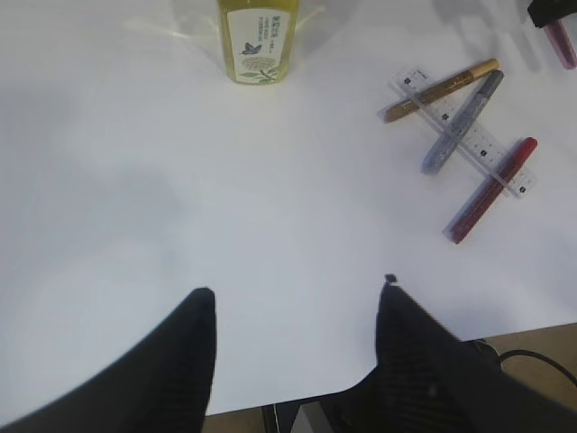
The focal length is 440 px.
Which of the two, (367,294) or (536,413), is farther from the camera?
(367,294)

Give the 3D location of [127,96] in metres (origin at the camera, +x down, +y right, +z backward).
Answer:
(-0.099, -0.151, -0.417)

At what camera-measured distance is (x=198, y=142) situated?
1.367ft

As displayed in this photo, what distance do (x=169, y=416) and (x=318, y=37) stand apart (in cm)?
41.9

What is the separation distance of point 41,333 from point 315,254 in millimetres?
244

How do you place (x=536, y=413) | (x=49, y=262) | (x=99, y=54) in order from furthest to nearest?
(x=99, y=54) → (x=49, y=262) → (x=536, y=413)

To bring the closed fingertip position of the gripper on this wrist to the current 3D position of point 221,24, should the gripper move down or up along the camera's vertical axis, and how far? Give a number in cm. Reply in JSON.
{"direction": "up", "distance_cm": 16.7}

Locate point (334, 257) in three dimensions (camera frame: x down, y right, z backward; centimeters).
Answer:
(5.2, 4.3, -41.2)

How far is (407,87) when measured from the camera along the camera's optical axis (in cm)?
44.3

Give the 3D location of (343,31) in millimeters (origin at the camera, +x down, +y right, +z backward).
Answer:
(-172, 54, -448)

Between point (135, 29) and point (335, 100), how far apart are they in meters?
0.204

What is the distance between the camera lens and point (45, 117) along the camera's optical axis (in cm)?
40.7

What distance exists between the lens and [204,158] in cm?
41.5

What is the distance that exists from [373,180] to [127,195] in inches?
9.03

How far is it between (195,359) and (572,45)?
525 mm

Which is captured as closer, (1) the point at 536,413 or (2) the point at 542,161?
(1) the point at 536,413

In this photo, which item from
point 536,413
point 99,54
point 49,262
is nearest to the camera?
point 536,413

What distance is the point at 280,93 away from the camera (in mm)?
432

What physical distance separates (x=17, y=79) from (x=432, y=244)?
16.30 inches

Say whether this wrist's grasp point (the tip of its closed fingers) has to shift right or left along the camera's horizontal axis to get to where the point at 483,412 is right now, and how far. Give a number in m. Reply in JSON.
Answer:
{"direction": "right", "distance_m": 0.026}

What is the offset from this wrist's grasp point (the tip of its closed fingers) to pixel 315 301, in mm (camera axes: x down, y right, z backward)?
(59, 21, -284)

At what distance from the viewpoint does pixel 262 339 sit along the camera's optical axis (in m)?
0.395

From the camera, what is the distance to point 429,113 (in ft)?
1.448

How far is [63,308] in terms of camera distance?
383 millimetres

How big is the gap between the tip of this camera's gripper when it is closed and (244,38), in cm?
27.4

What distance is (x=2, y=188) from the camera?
394 millimetres

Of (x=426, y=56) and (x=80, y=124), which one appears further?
(x=426, y=56)
